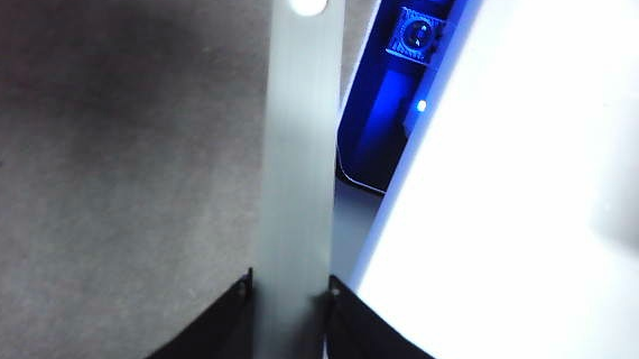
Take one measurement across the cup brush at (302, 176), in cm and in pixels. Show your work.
True size ≈ 1.6 cm
Edge pixels: (262, 174), (333, 179)
Apparent size = √((333 - 262)² + (179 - 174)²) = 71 px
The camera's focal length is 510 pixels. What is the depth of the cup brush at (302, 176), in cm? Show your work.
Distance from the camera = focal length × true size / apparent size = 510 × 1.6 / 71 = 11.5 cm
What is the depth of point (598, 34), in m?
0.23
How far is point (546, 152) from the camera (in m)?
0.25
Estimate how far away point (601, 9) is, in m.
0.23
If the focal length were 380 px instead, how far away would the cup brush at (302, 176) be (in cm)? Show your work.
Distance from the camera = focal length × true size / apparent size = 380 × 1.6 / 71 = 8.6 cm
